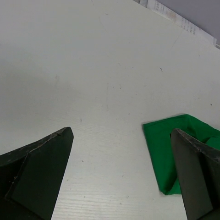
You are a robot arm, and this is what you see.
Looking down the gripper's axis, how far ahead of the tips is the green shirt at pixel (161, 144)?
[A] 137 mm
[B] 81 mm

A

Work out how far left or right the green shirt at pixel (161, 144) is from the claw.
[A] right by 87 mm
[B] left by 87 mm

A

